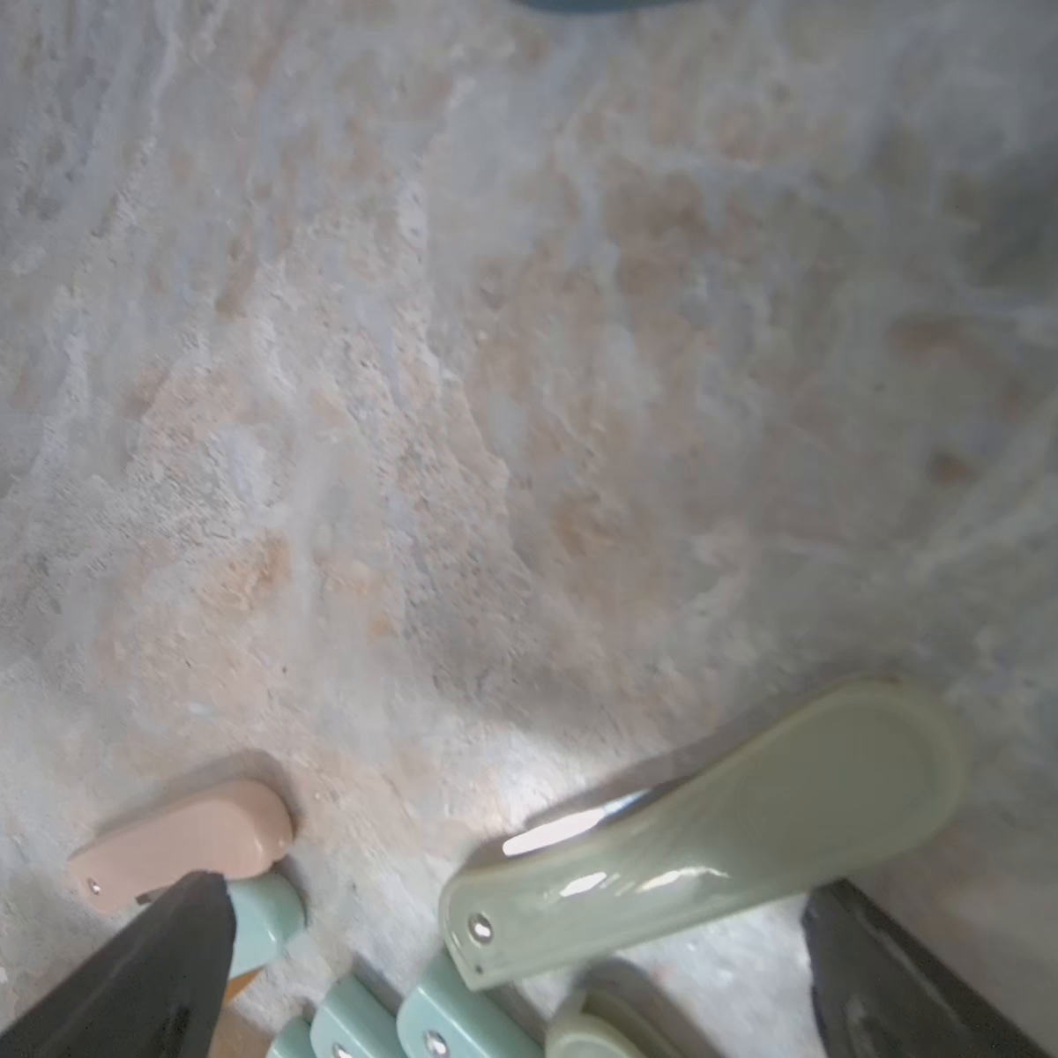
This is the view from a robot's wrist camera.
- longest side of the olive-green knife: 0.103 m
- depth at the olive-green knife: 0.091 m
